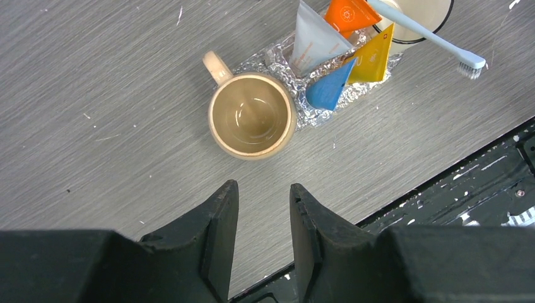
- how far sideways is the orange toothpaste tube at pixel (350, 15) from the tool tip
- Right by 7.4 centimetres
- Give the lateral move that would center the gripper on the light blue toothbrush at pixel (472, 63).
- Right by 17.0 centimetres
- Camera-to-beige ceramic mug at pixel (251, 110) range?
- 36.2 centimetres
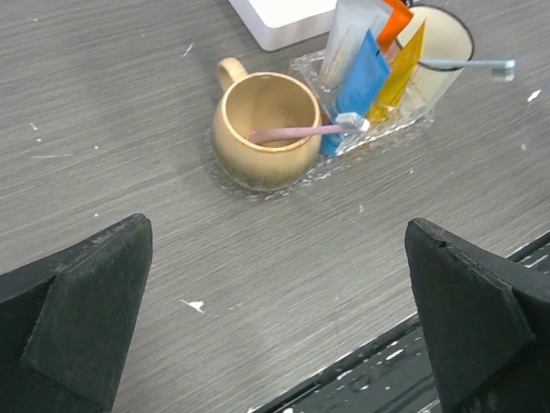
- how far sideways is the tan mug at pixel (267, 102) from the tool tip
- Left by 1.3 centimetres
- Camera-to-tan mug at pixel (267, 102) range?
- 41.4 centimetres
